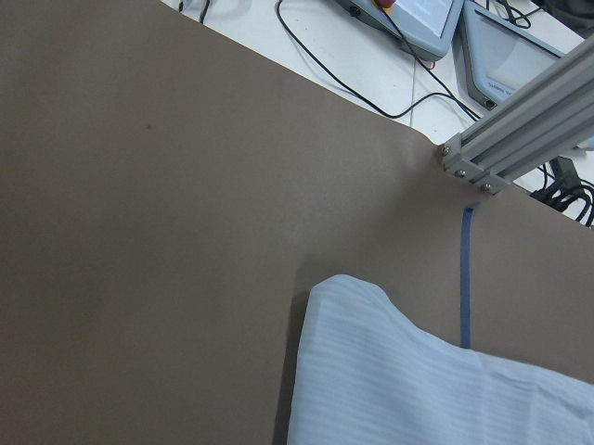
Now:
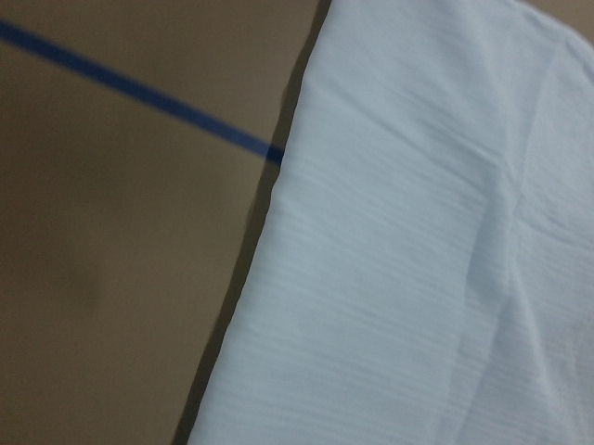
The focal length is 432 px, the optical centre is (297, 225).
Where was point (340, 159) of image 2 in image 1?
out of view
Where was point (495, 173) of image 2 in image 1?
out of view
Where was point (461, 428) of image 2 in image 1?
out of view
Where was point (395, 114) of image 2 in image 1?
out of view
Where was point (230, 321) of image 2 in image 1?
out of view
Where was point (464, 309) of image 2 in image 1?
out of view
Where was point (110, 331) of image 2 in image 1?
out of view
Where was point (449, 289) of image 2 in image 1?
out of view
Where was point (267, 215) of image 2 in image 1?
out of view
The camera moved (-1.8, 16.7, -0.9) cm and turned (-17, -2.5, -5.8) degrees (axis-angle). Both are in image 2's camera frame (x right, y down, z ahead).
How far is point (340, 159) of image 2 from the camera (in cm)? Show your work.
Match in image 1: out of view, so can't triangulate
Estimated depth ~ 28.2 cm
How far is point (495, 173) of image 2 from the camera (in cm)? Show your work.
Match in image 1: out of view, so can't triangulate
Estimated depth ~ 33.9 cm
